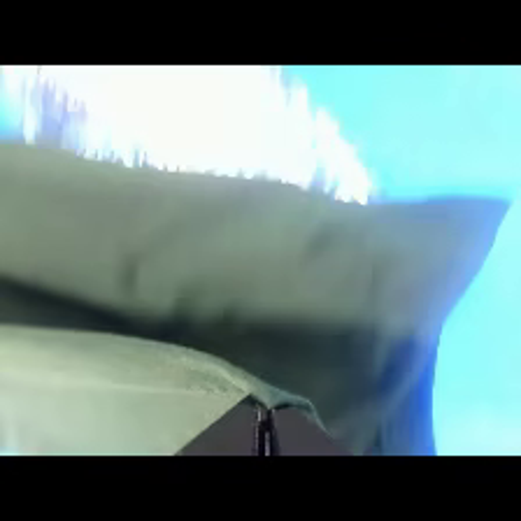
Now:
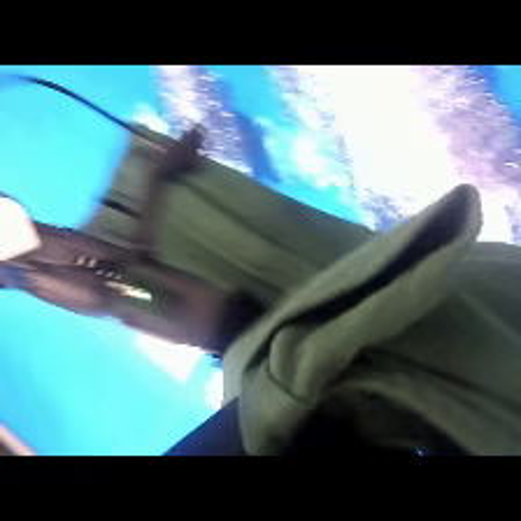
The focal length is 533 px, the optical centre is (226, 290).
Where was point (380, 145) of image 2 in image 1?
out of view
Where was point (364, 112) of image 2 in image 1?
out of view
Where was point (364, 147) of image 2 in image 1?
out of view
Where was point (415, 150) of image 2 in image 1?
out of view
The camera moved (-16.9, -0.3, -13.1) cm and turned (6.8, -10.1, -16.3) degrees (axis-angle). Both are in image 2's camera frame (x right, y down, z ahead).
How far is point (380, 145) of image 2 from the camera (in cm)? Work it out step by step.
In image 1: out of view, so can't triangulate
Estimated depth ≈ 44.9 cm
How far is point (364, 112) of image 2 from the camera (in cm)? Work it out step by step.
In image 1: out of view, so can't triangulate
Estimated depth ≈ 45.7 cm
